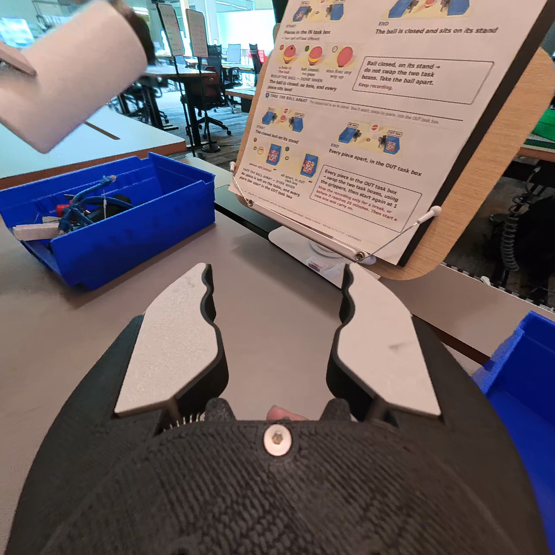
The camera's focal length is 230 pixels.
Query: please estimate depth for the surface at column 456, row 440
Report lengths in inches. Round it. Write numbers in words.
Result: two inches
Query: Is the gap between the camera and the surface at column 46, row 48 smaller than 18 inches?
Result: yes
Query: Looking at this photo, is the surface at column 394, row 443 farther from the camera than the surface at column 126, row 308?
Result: no
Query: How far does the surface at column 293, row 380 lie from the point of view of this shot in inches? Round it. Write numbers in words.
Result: eleven inches
